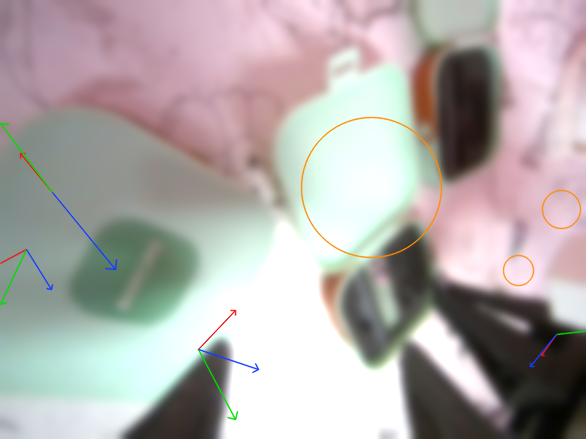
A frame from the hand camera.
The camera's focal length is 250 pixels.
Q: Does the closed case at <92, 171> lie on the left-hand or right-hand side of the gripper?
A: Left.
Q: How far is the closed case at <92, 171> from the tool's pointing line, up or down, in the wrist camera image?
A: Up 6.1 cm.
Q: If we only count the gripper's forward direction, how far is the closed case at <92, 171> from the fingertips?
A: Approx. 2.6 cm.
